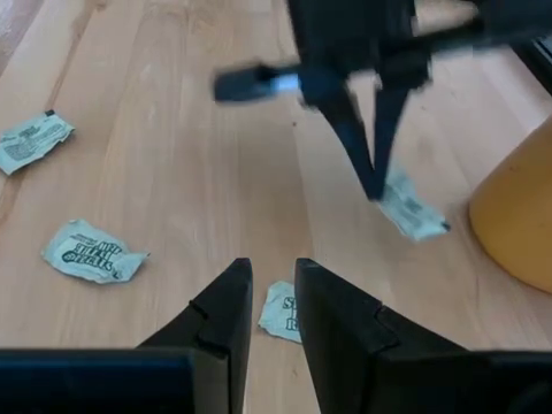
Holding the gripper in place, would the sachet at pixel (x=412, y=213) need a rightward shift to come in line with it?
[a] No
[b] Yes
a

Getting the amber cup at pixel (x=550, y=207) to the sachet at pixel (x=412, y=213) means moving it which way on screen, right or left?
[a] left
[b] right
a

